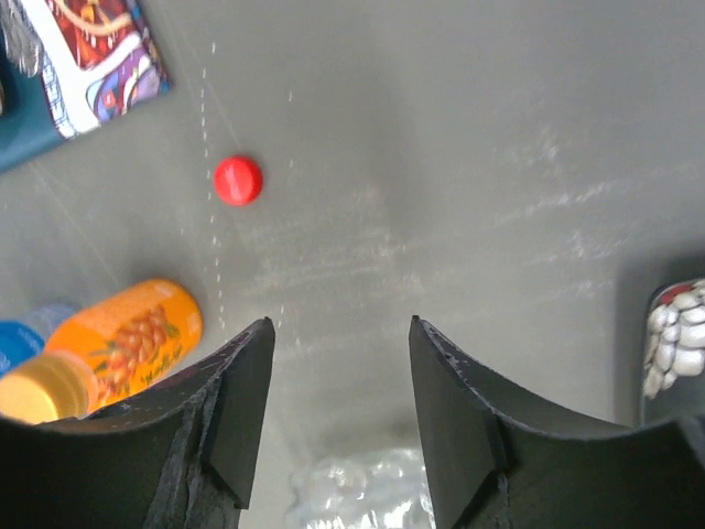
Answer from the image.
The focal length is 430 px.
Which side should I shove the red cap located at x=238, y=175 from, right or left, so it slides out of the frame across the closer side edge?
right
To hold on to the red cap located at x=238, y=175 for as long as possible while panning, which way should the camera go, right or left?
left
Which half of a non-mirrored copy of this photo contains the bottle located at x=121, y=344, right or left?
left
